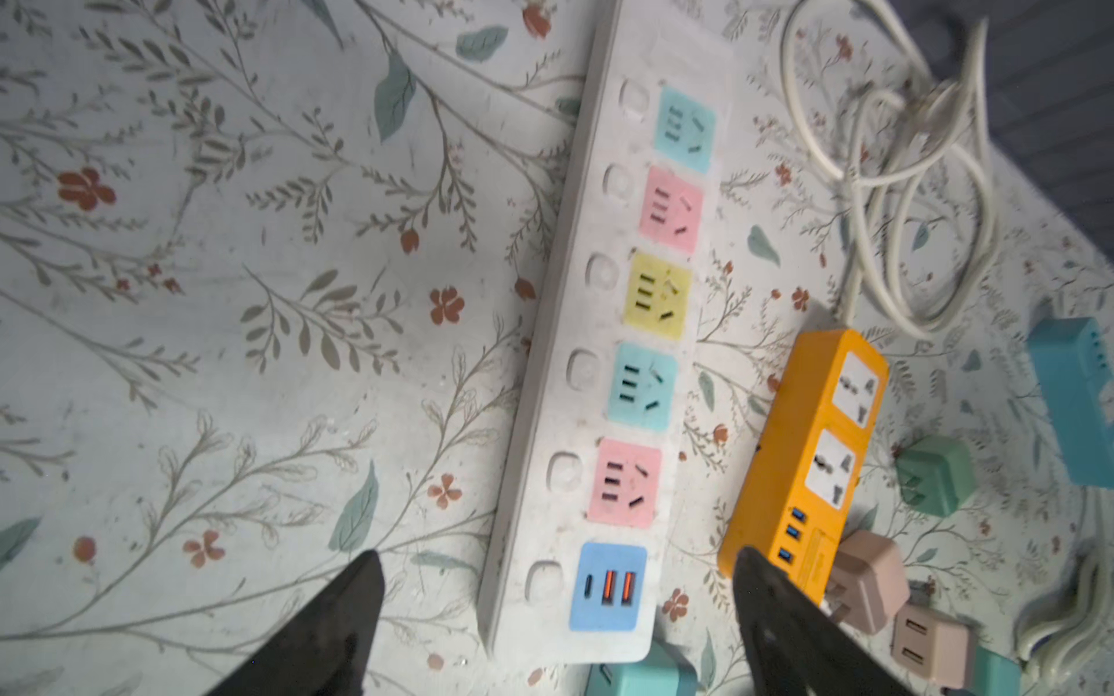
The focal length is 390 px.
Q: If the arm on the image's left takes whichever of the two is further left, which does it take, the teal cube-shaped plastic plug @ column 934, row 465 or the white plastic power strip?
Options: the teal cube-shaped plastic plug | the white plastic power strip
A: the white plastic power strip
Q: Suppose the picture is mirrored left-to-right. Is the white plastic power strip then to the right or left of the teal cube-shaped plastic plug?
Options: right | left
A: right
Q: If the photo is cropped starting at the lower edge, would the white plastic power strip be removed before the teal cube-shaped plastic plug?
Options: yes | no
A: yes
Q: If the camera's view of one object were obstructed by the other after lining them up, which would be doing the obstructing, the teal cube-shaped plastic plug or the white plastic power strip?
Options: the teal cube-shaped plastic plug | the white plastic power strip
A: the white plastic power strip
